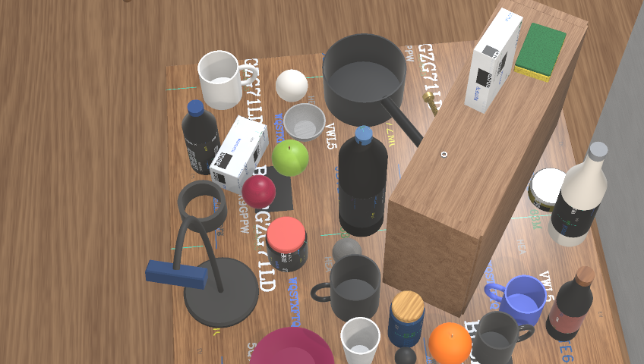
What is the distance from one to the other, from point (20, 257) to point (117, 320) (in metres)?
0.313

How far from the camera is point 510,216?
2130 mm

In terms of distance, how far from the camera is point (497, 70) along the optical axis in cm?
179.9

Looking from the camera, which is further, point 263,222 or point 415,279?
point 263,222

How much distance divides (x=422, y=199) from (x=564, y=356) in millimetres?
453

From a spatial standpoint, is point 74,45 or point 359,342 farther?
point 74,45

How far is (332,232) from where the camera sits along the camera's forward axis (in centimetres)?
214.4

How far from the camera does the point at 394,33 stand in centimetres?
312.6

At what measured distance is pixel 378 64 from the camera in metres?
2.333

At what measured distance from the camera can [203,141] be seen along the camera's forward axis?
2102 mm

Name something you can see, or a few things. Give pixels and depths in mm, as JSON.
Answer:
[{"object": "bottle", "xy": [200, 136], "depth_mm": 2089}]

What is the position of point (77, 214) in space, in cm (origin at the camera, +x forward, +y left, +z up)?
(285.8, 63.2, -8.4)

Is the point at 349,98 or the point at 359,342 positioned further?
the point at 349,98

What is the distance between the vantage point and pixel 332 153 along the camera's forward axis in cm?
223.2

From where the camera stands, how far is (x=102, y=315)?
2.718 metres

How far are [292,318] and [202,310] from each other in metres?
0.167

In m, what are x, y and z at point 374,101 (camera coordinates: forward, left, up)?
(2.179, -0.103, 0.158)

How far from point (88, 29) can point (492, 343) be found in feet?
5.454
